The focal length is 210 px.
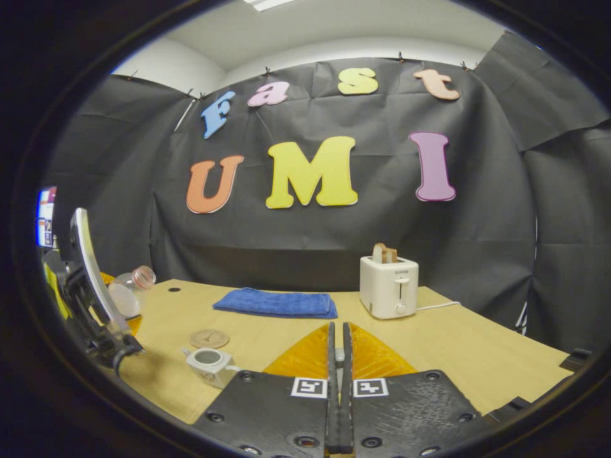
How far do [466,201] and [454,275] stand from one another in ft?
0.99

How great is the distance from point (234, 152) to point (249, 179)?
202 millimetres

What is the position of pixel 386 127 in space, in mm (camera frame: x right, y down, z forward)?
(295, -456, 667)

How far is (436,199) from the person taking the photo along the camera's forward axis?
57.4 cm

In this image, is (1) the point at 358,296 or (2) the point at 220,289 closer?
(1) the point at 358,296

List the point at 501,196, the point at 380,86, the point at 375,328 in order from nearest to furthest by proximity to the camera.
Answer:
1. the point at 375,328
2. the point at 501,196
3. the point at 380,86

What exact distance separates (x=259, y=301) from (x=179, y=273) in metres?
0.57

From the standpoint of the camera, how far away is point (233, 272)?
79.4 cm

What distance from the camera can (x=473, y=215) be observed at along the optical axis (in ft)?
1.71

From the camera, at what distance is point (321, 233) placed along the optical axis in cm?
71.4

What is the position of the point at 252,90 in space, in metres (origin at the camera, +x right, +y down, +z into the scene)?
(-0.355, -0.900, 0.910)

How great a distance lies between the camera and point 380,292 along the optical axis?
0.45m

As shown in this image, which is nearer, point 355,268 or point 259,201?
point 355,268

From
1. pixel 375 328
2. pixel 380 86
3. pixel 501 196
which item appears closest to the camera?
pixel 375 328

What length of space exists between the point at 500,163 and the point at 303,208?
0.78 m

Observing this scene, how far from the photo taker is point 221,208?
833 millimetres

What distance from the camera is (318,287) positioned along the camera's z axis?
72.8 centimetres

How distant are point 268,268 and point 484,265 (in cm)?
79.2

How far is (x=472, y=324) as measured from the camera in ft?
0.99

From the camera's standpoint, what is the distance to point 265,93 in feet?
2.89

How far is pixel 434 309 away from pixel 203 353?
55.2 centimetres

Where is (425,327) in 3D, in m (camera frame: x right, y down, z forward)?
(0.262, 0.256, 0.357)

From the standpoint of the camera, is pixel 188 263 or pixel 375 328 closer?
pixel 375 328
